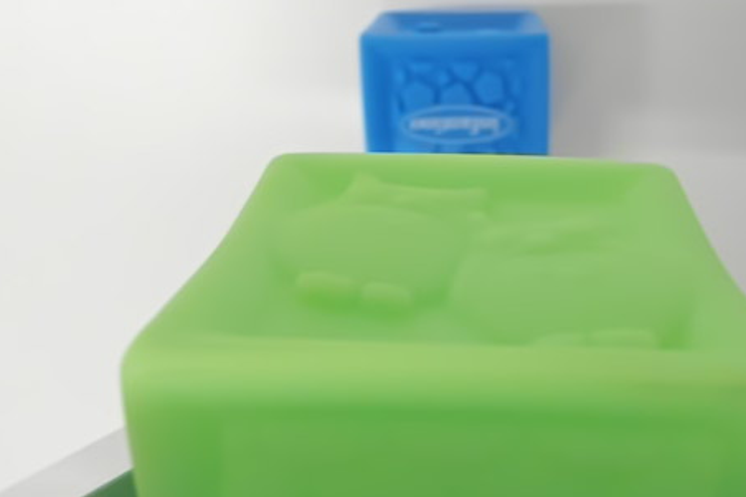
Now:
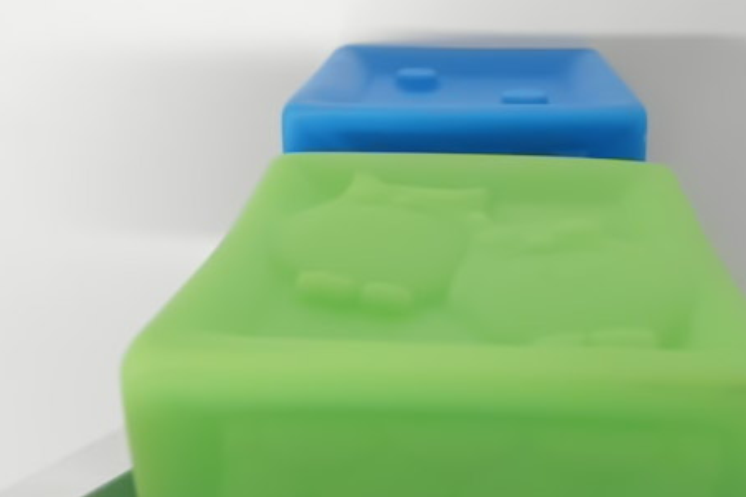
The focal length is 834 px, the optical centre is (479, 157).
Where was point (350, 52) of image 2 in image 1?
[389, 17]
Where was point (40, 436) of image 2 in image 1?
[191, 266]
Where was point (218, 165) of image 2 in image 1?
[307, 87]
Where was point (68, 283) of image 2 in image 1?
[213, 163]
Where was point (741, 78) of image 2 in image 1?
[624, 29]
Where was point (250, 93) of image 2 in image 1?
[327, 42]
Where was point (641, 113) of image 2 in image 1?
[547, 36]
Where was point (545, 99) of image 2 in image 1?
[499, 33]
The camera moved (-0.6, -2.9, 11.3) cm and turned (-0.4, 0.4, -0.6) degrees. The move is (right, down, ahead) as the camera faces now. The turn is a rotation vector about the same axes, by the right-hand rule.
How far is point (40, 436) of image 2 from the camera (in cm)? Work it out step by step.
Same point in image 1: (191, 266)
Lens distortion: small
With the camera's turn undone = (191, 266) rotated by (0.4, -0.4, 0.6) degrees = (184, 257)
Disparity in y = 257 - 436 = -179 px
Pixels from centre = 257 - 157 = 100 px
Depth = (focal length * move down - pixels from centre * move ahead) / disparity = (834 * (-2.9) - 100 * 11.3) / (-179) = (-2418.6 - 1130) / (-179) = -3548.6 / (-179) = 19.8 cm
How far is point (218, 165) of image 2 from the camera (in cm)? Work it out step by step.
Same point in image 1: (307, 87)
Lens distortion: small
With the camera's turn undone = (307, 87) rotated by (0.4, -0.4, 0.6) degrees = (302, 79)
Disparity in y = 79 - 165 = -86 px
Pixels from centre = 79 - 157 = -78 px
Depth = (focal length * move down - pixels from centre * move ahead) / disparity = (834 * (-2.9) - (-78) * 11.3) / (-86) = (-2418.6 - (-881.4)) / (-86) = -1537.2 / (-86) = 17.9 cm
